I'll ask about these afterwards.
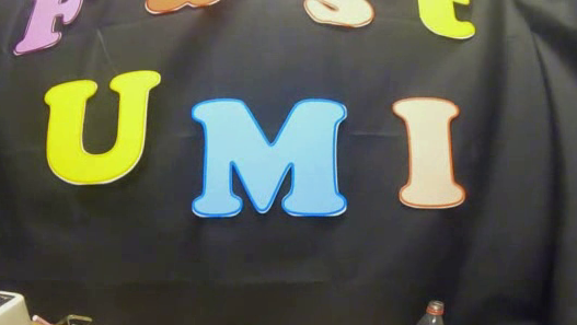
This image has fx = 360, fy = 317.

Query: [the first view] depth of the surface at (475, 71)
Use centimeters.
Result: In camera coordinates, the surface at (475, 71) has a depth of 82.9 centimeters.
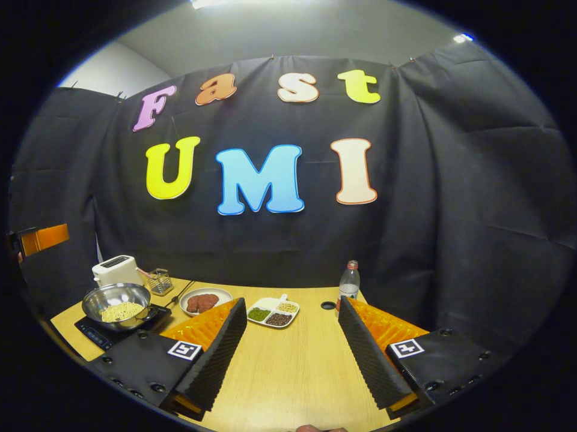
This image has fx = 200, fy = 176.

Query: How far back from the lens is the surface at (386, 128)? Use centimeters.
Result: From the viewpoint of this photo, the surface at (386, 128) is 67.9 centimeters away.
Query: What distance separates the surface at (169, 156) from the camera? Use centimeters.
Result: As far as I can tell, the surface at (169, 156) is 75.1 centimeters from the camera.
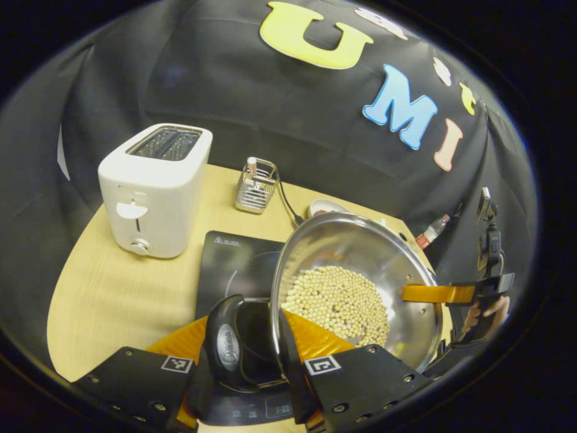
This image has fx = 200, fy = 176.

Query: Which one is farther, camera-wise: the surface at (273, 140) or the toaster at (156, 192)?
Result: Of the surface at (273, 140) and the toaster at (156, 192), the one sitting further away is the surface at (273, 140).
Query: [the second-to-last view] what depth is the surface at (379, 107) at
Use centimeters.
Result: The estimated depth of the surface at (379, 107) from the camera is 66.9 centimeters.
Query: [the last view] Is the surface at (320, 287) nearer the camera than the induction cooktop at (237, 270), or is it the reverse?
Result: Of the induction cooktop at (237, 270) and the surface at (320, 287), the one nearer the lens is the surface at (320, 287).
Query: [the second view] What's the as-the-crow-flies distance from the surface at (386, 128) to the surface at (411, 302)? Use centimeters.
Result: The direct distance between the surface at (386, 128) and the surface at (411, 302) works out to 90.6 centimeters.
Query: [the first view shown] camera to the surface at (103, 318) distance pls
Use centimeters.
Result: The z-distance from the camera to the surface at (103, 318) is 74.2 centimeters.
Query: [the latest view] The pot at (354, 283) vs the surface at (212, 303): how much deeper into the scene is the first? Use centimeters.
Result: The offset in depth of the pot at (354, 283) relative to the surface at (212, 303) is 4.7 centimeters.
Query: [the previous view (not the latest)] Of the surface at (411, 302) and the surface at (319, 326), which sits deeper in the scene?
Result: Comparing the surface at (319, 326) and the surface at (411, 302), the more distant object is the surface at (411, 302).
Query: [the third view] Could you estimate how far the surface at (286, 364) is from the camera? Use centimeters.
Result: Seen from the camera, the surface at (286, 364) lies at a depth of 7.1 centimeters.
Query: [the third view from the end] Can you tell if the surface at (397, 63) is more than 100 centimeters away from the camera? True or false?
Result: false
